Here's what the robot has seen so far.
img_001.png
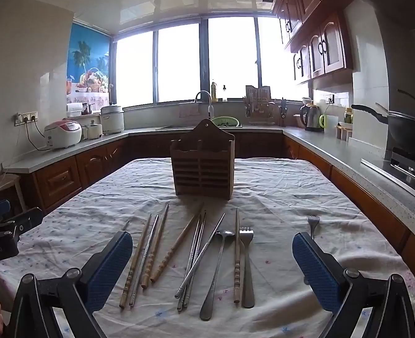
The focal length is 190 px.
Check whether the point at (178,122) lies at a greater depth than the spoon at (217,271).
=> Yes.
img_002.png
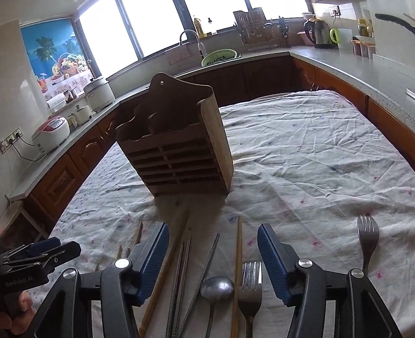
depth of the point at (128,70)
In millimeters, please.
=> 1854
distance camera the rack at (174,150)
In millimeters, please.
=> 253
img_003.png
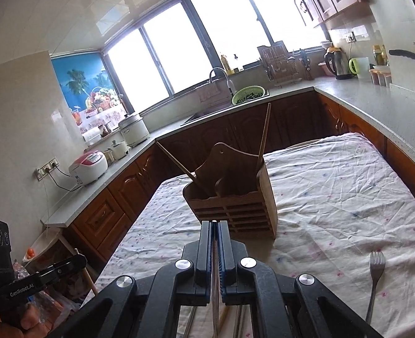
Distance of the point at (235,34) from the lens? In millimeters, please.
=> 1703
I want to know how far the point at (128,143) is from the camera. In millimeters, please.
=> 1832
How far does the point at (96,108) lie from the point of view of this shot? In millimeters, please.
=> 1930
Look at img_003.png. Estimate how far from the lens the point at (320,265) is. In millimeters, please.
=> 234
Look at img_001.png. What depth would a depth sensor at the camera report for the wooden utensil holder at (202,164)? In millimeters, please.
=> 445
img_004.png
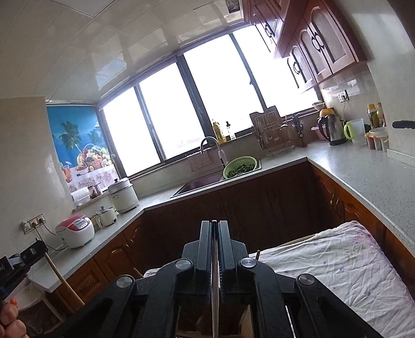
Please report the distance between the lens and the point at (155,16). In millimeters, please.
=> 1168
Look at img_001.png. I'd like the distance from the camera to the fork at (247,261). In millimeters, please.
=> 246
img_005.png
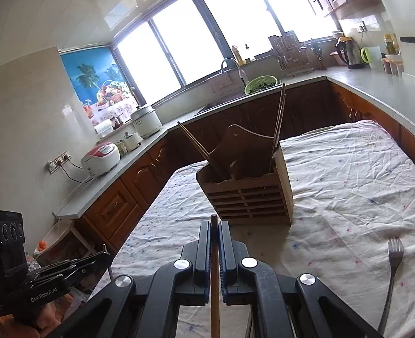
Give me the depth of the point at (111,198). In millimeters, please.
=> 1105
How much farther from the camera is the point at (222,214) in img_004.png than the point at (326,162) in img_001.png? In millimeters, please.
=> 783
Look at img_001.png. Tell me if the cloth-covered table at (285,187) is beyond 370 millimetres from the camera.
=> Yes.
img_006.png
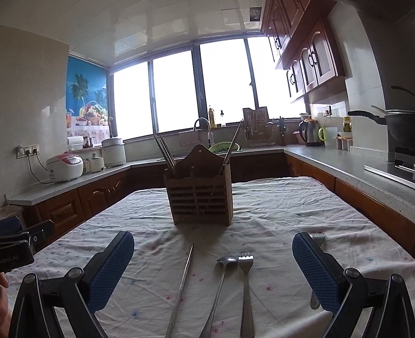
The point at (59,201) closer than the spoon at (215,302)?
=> No.
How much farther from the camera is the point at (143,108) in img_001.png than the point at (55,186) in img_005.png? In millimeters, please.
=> 1071
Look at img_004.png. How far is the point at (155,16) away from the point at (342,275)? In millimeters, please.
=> 1897
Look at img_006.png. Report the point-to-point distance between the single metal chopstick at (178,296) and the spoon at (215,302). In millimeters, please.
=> 52
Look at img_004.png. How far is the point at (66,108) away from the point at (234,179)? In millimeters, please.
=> 2117
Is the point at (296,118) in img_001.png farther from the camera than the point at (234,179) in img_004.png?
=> Yes.
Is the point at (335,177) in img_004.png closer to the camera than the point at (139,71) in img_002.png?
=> Yes.
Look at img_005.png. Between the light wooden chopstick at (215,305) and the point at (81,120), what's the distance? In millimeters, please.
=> 1947
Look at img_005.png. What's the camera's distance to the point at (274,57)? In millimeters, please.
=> 1535
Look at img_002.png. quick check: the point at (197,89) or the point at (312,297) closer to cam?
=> point at (312,297)
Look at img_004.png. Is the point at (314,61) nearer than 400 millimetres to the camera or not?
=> No.
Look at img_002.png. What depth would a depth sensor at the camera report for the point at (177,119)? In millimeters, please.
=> 278
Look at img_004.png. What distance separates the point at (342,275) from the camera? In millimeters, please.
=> 309
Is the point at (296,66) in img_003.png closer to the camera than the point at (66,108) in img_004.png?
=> Yes.
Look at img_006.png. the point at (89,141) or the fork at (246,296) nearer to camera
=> fork at (246,296)
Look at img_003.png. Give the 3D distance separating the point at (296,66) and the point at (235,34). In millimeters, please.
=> 793
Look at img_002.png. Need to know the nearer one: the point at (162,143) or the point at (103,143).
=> point at (162,143)
